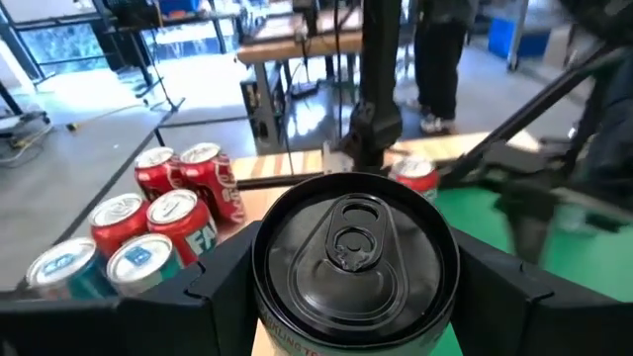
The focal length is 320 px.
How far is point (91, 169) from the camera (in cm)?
222.7
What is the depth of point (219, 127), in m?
2.623
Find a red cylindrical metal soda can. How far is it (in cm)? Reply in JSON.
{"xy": [156, 171], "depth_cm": 40.0}
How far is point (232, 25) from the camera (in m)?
3.211
